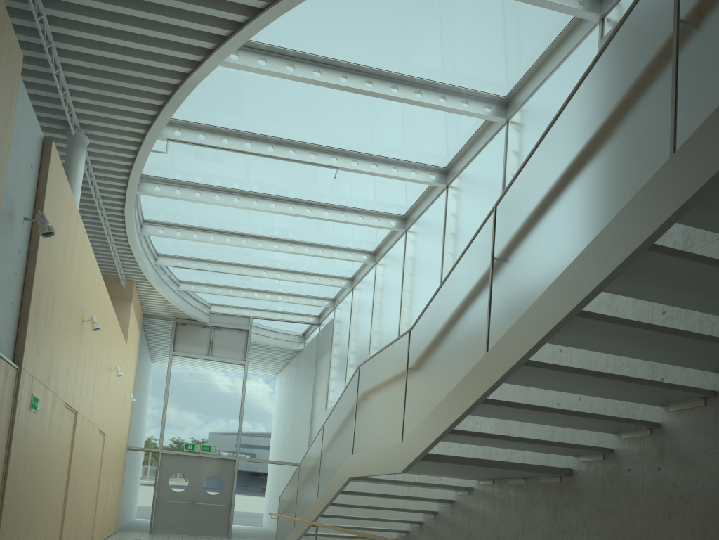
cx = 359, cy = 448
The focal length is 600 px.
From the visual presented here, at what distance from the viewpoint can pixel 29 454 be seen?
18.4ft

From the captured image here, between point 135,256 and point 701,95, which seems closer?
point 701,95

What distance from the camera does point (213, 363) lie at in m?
16.1

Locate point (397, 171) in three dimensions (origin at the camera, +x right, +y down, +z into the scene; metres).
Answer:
(0.56, -4.02, 8.67)

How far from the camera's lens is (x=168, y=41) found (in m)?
5.72

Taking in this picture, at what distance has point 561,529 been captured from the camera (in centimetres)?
536

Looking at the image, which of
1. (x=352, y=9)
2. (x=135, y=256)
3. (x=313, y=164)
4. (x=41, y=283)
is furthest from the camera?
(x=135, y=256)

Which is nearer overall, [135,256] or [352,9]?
[352,9]

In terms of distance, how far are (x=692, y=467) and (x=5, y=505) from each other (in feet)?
17.6

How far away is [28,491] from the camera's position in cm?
574

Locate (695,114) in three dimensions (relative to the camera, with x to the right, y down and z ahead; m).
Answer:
(1.31, -1.30, 2.32)

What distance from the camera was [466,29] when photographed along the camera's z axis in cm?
606

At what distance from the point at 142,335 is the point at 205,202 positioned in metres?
6.95

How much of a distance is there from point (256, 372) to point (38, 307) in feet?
36.2

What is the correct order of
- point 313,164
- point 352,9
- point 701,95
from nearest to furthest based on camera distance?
point 701,95, point 352,9, point 313,164

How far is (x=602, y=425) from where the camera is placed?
4.48 meters

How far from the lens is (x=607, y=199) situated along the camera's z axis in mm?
2783

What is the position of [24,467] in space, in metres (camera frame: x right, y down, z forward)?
(-3.09, 0.18, 5.50)

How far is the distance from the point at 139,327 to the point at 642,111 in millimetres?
14178

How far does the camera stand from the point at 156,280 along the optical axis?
41.7 ft

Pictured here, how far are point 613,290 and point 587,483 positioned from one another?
2356mm

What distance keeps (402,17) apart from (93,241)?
7.10 metres

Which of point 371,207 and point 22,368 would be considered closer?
point 22,368
